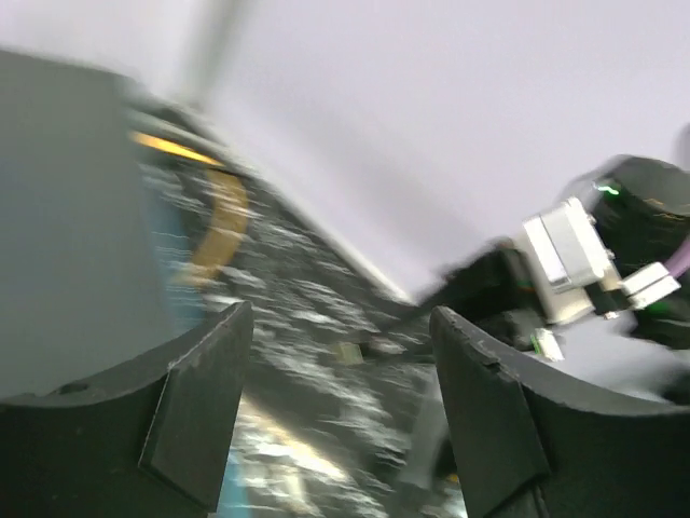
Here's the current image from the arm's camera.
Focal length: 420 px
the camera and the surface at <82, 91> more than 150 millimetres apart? Yep.
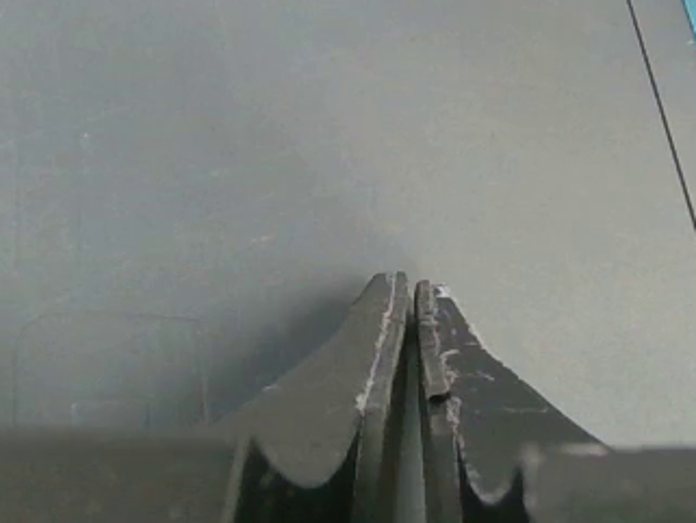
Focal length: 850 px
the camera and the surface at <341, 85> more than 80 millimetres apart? Yep.
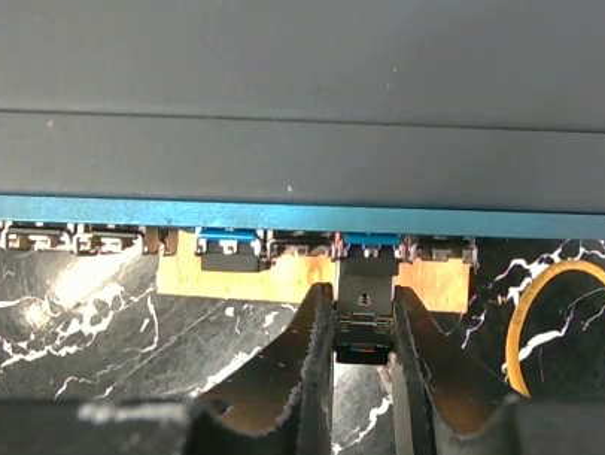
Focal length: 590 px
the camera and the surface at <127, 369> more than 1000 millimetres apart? Nope.
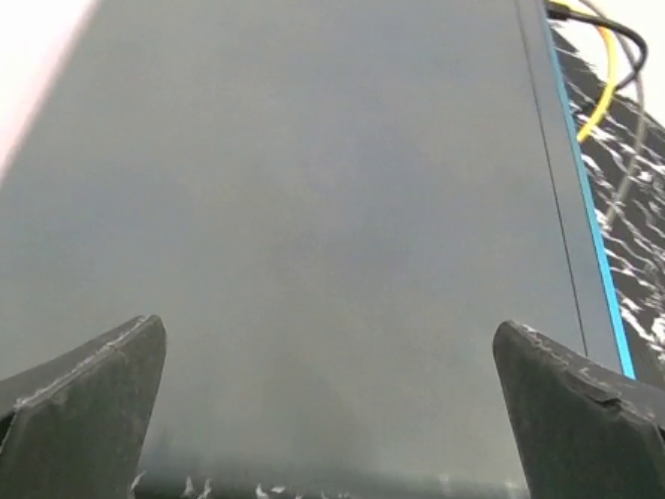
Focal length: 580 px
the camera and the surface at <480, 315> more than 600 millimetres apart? Nope.
